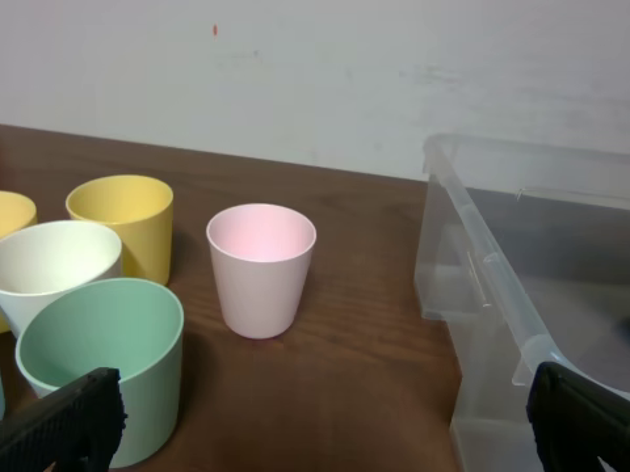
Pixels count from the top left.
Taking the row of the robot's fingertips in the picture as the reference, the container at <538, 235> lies above it.
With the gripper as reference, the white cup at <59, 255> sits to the left.
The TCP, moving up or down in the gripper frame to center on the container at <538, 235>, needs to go 102 mm down.
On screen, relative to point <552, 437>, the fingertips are higher.
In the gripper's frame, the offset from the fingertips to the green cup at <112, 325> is 123 mm to the left, 87 mm down and 134 mm forward.
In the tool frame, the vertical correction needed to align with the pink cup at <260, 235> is 77 mm down.
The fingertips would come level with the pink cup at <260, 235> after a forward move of 237 mm.
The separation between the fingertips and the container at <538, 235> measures 371 mm.
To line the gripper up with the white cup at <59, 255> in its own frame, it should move 178 mm to the left and 67 mm down.
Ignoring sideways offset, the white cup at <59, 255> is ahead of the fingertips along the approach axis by 185 mm.
